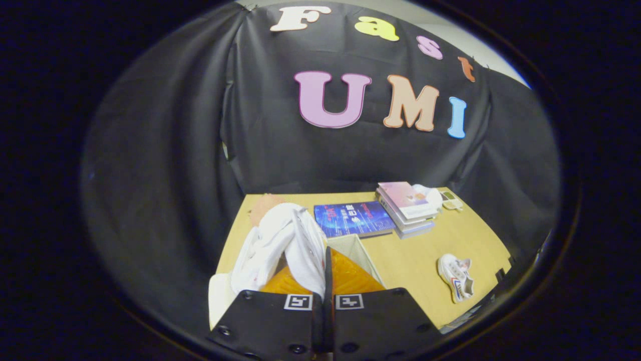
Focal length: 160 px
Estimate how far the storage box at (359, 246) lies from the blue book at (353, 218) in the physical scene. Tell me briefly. About 25.0 cm, straight-line.
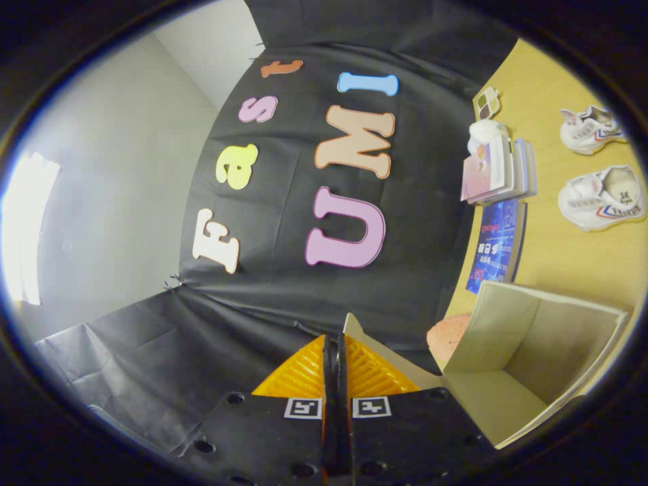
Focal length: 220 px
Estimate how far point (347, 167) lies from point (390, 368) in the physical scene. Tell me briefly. About 86.6 cm, straight-line.
